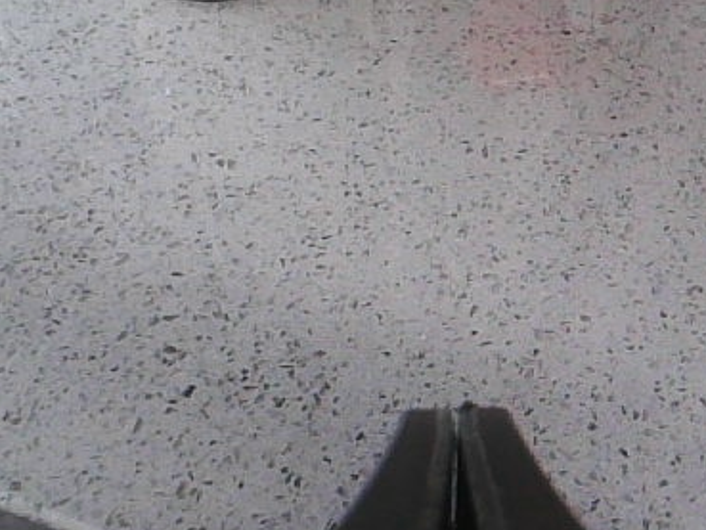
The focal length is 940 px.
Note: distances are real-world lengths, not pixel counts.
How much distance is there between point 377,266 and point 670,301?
0.087 m

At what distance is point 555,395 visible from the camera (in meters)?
0.253

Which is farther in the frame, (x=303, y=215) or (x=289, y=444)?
(x=303, y=215)

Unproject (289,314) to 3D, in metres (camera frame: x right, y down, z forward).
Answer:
(-0.018, 0.014, 0.272)

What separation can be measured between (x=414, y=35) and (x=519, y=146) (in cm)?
6.3

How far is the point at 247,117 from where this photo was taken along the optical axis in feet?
1.043

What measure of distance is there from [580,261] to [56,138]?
171mm

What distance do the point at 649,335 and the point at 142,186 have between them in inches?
6.32

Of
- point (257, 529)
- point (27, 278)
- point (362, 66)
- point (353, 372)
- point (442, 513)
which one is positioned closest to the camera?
point (442, 513)

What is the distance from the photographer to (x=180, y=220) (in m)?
0.293

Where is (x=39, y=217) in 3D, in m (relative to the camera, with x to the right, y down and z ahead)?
(-0.093, -0.014, 0.295)

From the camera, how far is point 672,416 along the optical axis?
24.8cm

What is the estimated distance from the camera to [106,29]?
34.2 centimetres

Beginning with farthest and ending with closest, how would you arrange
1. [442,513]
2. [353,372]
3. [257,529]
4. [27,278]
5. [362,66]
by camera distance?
[362,66] → [27,278] → [353,372] → [257,529] → [442,513]

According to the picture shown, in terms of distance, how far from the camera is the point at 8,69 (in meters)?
0.331

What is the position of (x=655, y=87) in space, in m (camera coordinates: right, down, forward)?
(0.106, -0.063, 0.323)

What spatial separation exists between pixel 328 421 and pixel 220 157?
100 mm

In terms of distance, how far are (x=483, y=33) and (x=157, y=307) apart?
0.155 m

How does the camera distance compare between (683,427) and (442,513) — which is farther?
(683,427)

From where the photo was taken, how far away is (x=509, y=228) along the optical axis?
288 millimetres

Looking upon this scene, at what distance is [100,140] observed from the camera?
0.313 metres

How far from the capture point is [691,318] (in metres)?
0.266

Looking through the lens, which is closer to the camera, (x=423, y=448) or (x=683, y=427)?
(x=423, y=448)
